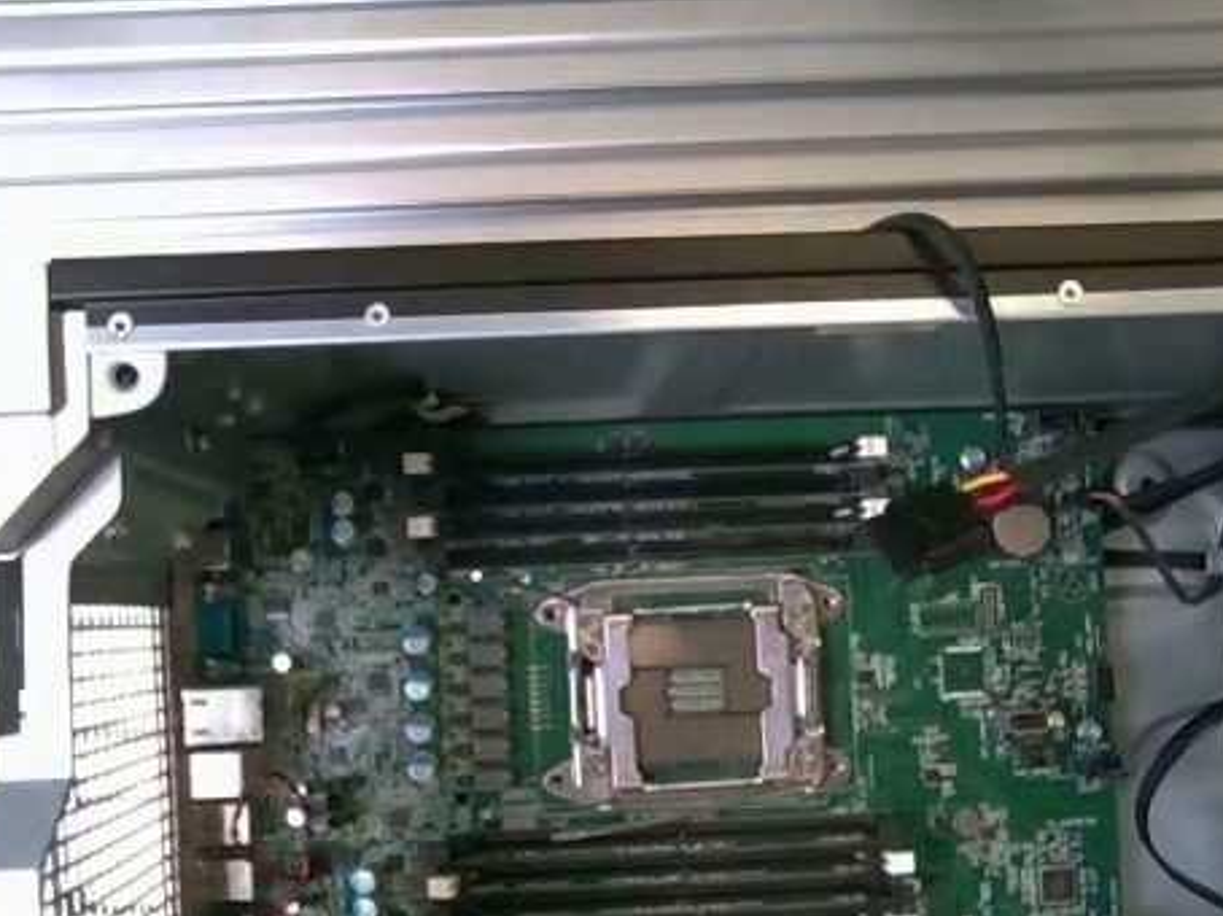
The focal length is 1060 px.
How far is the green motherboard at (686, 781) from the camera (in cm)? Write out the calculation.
Physical span ≈ 28.4 cm
Edge pixels: (269, 793), (1114, 770)
Apparent span = sqrt((1114 - 269)^2 + (793 - 770)^2) = 845 px
Distance = focal length * physical span / apparent span = 1060 * 28.4 / 845 = 35.6 cm
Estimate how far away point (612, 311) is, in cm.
21.1
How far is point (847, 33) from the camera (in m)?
0.378
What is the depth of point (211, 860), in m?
0.340
